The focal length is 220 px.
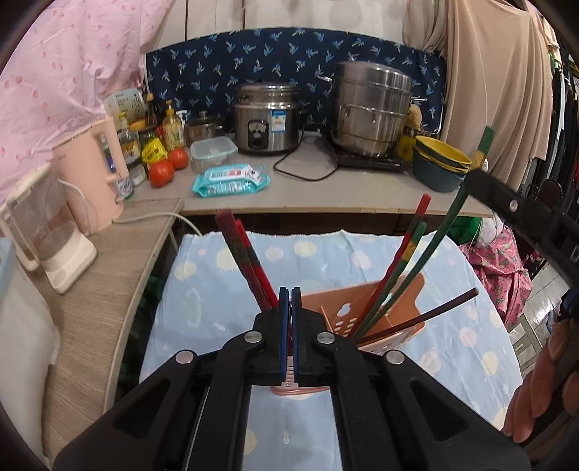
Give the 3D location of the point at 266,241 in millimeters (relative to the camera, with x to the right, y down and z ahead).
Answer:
(-50, 13, 457)

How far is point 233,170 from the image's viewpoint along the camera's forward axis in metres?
0.574

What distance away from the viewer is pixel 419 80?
0.729 metres

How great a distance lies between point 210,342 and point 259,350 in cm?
26.1

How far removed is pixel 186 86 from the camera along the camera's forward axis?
0.780 metres

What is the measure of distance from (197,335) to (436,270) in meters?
0.491

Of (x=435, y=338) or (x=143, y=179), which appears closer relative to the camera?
(x=435, y=338)

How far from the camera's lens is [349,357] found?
0.218 feet

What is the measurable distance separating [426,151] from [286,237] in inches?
22.34

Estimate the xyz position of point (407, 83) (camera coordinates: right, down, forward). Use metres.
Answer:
(0.379, -0.487, 0.521)

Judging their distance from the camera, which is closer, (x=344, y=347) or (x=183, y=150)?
(x=344, y=347)

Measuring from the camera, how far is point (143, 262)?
33.9cm

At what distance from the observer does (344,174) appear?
0.677 metres

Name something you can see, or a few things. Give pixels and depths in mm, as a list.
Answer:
- pink perforated utensil holder (402, 308): 247 mm

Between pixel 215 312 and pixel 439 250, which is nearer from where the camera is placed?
pixel 215 312

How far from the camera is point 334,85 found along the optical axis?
2.005 feet

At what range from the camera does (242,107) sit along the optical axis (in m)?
0.644

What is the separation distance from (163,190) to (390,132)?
0.736 m
